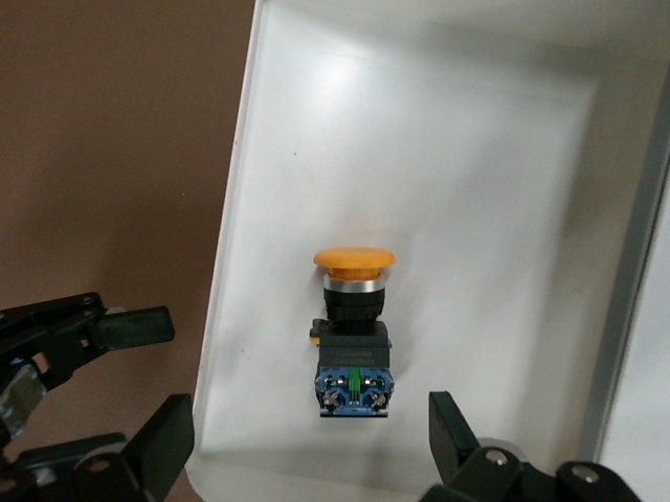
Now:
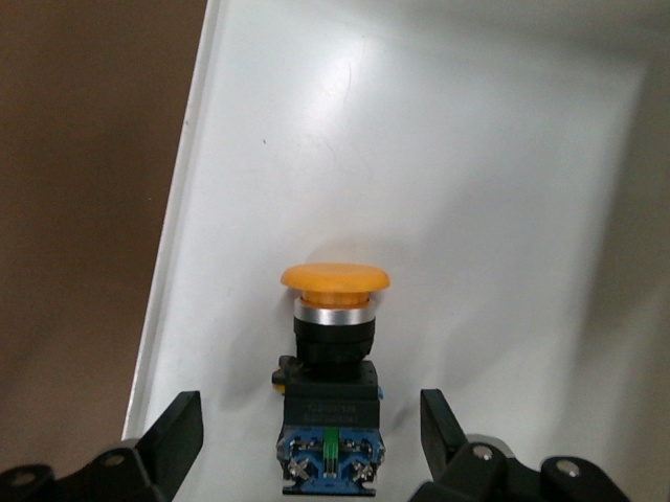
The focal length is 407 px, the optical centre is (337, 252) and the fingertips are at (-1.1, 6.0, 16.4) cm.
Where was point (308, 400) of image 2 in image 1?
[337, 348]
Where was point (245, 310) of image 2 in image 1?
[285, 283]
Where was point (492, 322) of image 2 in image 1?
[477, 287]
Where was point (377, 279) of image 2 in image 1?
[386, 258]
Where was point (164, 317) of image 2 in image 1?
[223, 293]
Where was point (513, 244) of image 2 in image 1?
[494, 225]
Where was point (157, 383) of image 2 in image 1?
[220, 342]
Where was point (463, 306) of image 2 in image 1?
[454, 275]
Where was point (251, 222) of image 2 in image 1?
[287, 216]
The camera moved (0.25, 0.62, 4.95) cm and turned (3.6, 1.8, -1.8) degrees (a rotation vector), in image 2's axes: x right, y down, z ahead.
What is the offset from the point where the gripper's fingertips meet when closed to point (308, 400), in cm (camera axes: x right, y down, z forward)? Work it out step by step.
Same point in image 1: (337, 348)
Lens distortion: small
Corrected for the turn = (337, 348) rotated by (-3.6, -1.8, 1.8) degrees = (321, 375)
Parallax in y = 375 − 400 = -25 px
Pixels from centre = 375 − 252 = 123 px
Depth = (focal length × move down − pixels from centre × move ahead) ÷ parallax = (407 × 0.62 − 123 × 4.95) ÷ (-25) = (252.34 − 608.85) ÷ (-25) = -356.51 ÷ (-25) = 14.3 cm
Right of the camera = (x − centre x) × depth ÷ focal length = (308 − 337) × 14.3 ÷ 407 = -1.0 cm
Down from the camera = (y − centre y) × depth ÷ focal length = (400 − 252) × 14.3 ÷ 407 = 5.2 cm
Offset = (right, down, depth) − fingertips = (-1.0, 5.2, 14.3) − (-1.1, 6.0, 16.4) = (0.1, -0.8, -2.1) cm
Between the fingers? yes
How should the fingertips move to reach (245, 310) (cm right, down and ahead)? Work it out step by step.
Same point in image 1: (285, 283)
Lens distortion: small
Corrected for the turn = (285, 283) rotated by (-3.6, -1.8, 1.8) degrees = (270, 307)
Parallax in x = 270 − 245 = 25 px
Pixels from centre = 270 − 337 = -67 px
Depth = (focal length × move right − pixels from centre × move ahead) ÷ parallax = (407 × 0.25 − (-67) × 4.95) ÷ 25 = (101.75 − (-331.65)) ÷ 25 = 433.4 ÷ 25 = 17.3 cm
Right of the camera = (x − centre x) × depth ÷ focal length = (245 − 337) × 17.3 ÷ 407 = -3.9 cm
Down from the camera = (y − centre y) × depth ÷ focal length = (310 − 252) × 17.3 ÷ 407 = 2.5 cm
Offset = (right, down, depth) − fingertips = (-3.9, 2.5, 17.3) − (-1.1, 6.0, 16.4) = (-2.8, -3.5, 0.9) cm
Between the fingers? no
